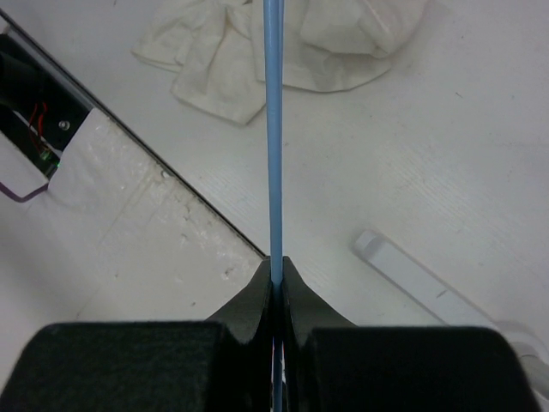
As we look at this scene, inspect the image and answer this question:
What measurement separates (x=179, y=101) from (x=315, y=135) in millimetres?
182

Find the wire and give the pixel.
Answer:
(273,129)

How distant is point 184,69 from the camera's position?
0.407 m

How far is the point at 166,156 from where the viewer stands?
433mm

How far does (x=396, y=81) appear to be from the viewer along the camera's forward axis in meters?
0.376

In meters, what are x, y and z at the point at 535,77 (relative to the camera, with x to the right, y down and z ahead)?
(0.264, -0.139, 0.346)

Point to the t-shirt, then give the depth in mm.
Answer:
[257,51], 378 mm

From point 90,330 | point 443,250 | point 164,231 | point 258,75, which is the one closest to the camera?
point 90,330

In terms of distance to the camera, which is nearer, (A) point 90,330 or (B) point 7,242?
(A) point 90,330

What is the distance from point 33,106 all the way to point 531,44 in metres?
0.618

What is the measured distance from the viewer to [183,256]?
0.418 metres

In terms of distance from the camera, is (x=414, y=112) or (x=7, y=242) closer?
(x=414, y=112)

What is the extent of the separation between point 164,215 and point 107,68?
0.222 m

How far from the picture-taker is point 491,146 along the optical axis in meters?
0.353

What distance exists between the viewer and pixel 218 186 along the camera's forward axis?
416 mm

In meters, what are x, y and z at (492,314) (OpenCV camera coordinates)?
(0.220, 0.107, 0.347)

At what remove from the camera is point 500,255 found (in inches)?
13.68

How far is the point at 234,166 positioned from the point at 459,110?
260 mm

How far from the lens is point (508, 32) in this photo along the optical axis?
13.88 inches
